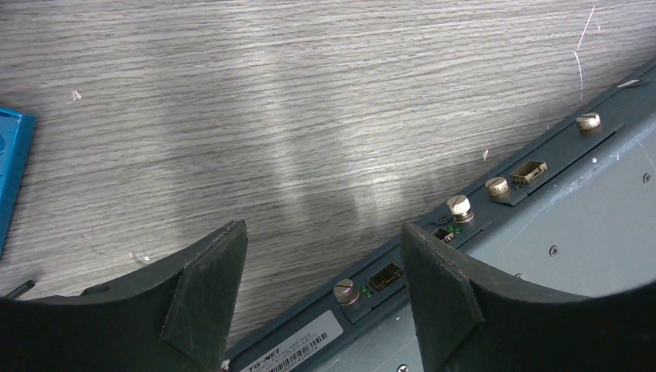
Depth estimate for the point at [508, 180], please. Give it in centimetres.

17.5 centimetres from the camera.

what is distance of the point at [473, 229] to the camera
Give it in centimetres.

Looks like 15.5 centimetres.

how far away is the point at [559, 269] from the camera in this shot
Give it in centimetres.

Close to 16.2 centimetres.

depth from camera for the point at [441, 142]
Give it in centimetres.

It's roughly 18.2 centimetres from the lens.

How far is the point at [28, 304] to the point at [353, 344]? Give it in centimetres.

About 11.3 centimetres, straight-line.

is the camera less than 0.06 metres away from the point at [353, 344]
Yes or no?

No

